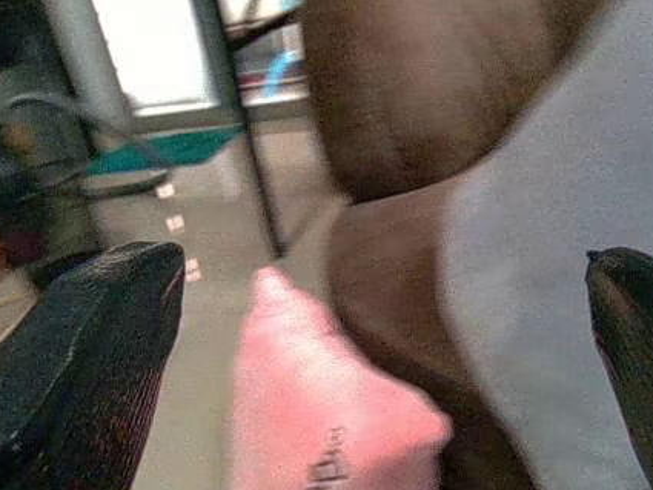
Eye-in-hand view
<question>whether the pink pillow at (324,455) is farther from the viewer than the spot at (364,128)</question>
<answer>nope</answer>
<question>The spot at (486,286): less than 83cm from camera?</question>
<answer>yep</answer>
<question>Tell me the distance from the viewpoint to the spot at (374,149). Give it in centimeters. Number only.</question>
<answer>63.7</answer>
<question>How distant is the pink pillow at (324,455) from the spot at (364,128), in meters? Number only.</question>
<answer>0.326</answer>
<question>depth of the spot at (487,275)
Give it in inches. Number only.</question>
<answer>13.6</answer>
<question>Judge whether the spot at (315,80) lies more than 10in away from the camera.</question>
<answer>yep</answer>
